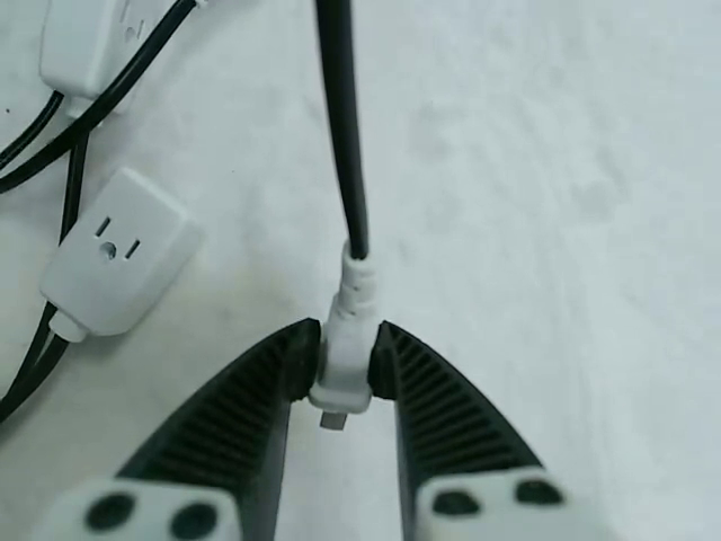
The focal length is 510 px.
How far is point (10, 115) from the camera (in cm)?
18.6
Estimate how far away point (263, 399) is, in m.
0.10
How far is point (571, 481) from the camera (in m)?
0.17
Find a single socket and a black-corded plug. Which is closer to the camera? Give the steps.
Single socket: at (114, 254), depth ≈ 16.0 cm
Black-corded plug: at (347, 339), depth ≈ 12.6 cm
Comparison: 12.6 < 16.0
Closer to the camera: black-corded plug
